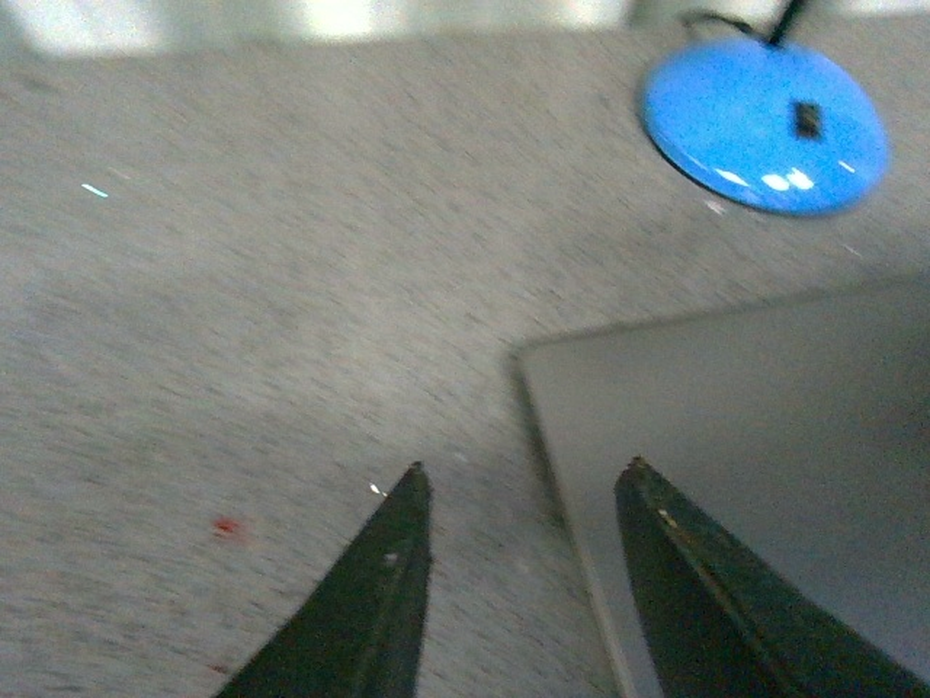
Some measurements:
* **range to the blue-shaded lamp from gripper tips:** 31.9cm
